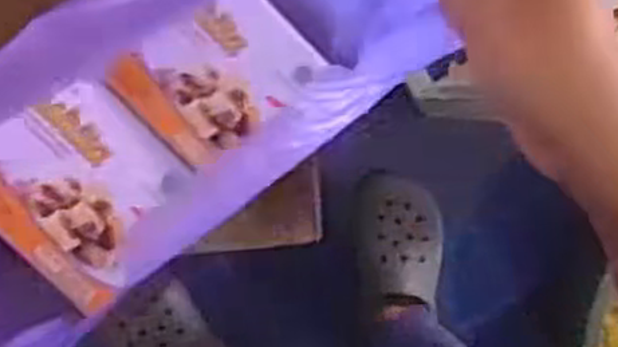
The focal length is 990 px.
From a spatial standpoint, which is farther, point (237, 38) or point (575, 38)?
point (237, 38)

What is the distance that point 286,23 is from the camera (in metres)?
0.64

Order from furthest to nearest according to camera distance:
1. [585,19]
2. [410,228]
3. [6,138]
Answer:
[6,138] → [410,228] → [585,19]

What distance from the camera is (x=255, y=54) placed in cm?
64.1

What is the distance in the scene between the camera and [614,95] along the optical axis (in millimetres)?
339

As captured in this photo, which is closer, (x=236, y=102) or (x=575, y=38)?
(x=575, y=38)

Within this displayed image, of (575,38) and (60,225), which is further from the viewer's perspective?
(60,225)

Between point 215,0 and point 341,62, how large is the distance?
3.52 inches

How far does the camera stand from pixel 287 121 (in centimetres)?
65.0

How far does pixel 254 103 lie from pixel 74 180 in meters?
0.12

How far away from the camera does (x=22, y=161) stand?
615 mm

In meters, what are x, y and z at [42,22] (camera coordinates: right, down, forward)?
(-0.162, -0.092, 0.609)

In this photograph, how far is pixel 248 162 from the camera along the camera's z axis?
65.1 cm

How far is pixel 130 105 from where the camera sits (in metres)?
0.64

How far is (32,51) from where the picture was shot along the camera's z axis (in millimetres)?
609

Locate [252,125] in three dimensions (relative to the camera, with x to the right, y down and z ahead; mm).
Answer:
(-37, -31, 649)

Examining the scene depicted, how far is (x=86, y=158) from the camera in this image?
24.85 inches

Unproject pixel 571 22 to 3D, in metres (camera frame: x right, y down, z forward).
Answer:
(0.092, -0.053, 0.345)

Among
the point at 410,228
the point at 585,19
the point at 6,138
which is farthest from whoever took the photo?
the point at 6,138

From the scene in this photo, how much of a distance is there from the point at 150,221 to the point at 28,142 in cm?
9.2

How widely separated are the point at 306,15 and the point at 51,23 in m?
0.16

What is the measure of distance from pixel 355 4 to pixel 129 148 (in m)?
0.17

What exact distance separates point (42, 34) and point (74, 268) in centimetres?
14.8
